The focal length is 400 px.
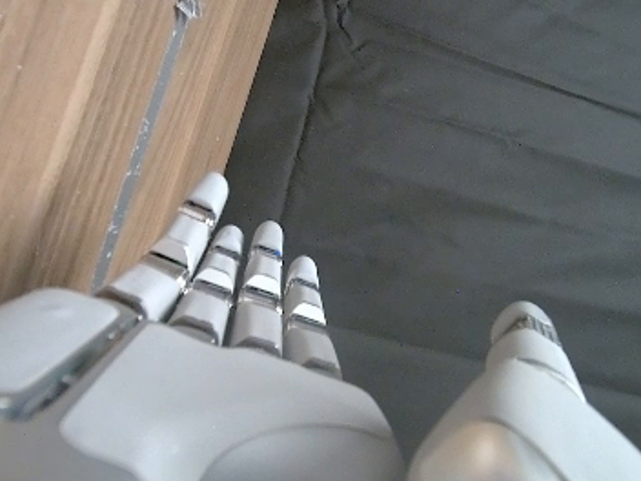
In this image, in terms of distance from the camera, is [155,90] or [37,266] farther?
[155,90]

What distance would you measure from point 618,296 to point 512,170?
0.224 m

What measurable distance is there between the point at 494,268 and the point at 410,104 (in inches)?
9.38

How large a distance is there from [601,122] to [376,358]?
44.2cm

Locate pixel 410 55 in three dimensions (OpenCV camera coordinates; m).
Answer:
(0.123, -0.233, 0.562)

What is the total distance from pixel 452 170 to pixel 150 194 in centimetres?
40.9

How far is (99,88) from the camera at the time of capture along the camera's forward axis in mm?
196

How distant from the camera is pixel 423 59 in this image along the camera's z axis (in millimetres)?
564

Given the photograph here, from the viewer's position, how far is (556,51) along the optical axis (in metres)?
0.582

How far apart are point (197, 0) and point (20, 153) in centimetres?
18.0

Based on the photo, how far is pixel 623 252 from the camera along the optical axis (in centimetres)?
58.3

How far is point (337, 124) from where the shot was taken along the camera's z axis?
549 millimetres

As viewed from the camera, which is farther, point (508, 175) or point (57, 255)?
point (508, 175)

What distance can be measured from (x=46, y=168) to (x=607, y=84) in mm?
690

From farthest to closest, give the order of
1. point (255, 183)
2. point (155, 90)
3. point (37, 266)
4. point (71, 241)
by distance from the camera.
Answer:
point (255, 183)
point (155, 90)
point (71, 241)
point (37, 266)

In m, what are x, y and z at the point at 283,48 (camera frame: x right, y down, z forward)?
(-0.051, -0.237, 0.546)

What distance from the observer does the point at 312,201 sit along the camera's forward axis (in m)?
0.543

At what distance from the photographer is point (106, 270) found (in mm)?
265

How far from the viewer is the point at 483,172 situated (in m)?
0.567

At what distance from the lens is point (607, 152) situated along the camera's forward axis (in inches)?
23.01

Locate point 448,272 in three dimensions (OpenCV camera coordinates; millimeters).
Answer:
(176, 41, 558)

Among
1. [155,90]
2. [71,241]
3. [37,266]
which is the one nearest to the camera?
[37,266]

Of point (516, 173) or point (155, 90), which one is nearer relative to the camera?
point (155, 90)
